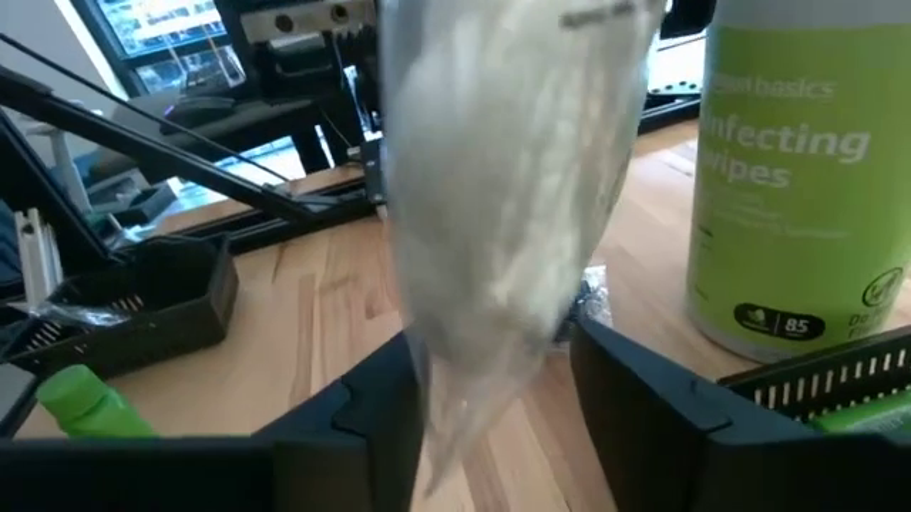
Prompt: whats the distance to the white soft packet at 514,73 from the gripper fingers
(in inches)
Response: 2.4

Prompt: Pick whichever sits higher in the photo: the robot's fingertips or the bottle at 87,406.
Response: the robot's fingertips

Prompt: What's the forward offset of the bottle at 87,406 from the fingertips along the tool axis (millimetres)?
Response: 87

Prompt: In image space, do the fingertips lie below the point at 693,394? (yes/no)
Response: no

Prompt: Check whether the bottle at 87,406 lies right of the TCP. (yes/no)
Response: no

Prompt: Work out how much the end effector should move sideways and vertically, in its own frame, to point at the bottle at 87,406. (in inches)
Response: left by 7.7 / down by 3.6

